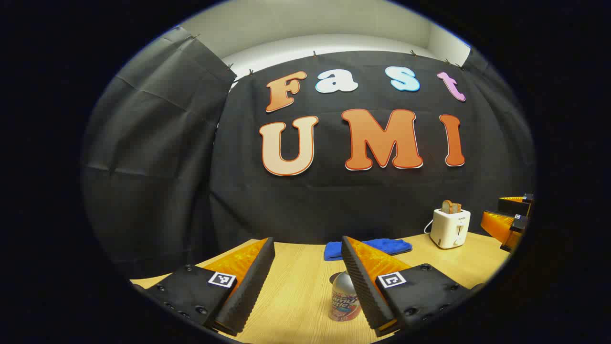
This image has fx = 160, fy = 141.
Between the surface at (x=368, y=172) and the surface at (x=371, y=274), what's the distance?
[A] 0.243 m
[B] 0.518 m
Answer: B
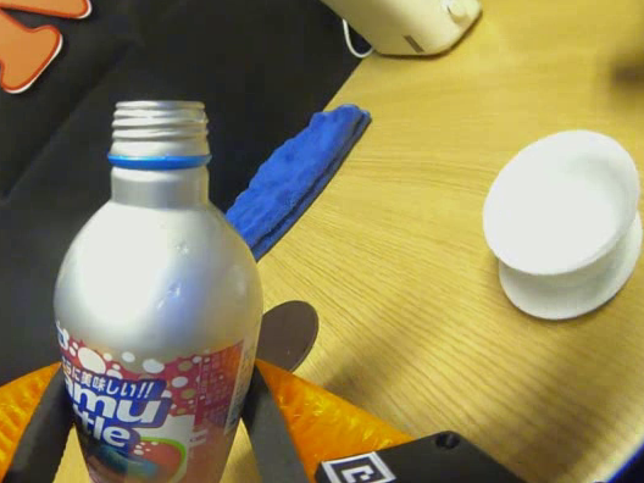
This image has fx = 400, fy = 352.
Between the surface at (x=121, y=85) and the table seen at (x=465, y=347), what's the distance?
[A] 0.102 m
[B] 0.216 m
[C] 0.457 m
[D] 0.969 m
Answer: C
